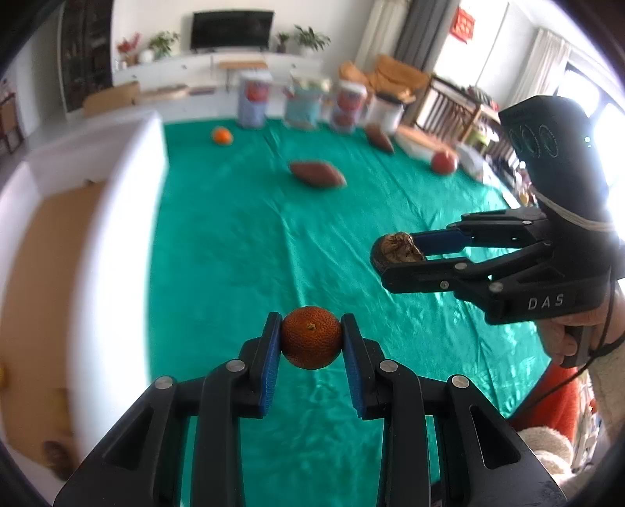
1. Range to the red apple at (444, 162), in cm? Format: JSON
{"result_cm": 46}
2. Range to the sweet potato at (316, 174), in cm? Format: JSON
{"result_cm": 33}
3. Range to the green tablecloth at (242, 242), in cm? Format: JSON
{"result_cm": 27}
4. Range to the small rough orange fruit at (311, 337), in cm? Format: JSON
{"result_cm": 10}
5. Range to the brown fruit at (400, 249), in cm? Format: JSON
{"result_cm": 16}
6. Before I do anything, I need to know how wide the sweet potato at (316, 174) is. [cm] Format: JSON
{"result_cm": 4}
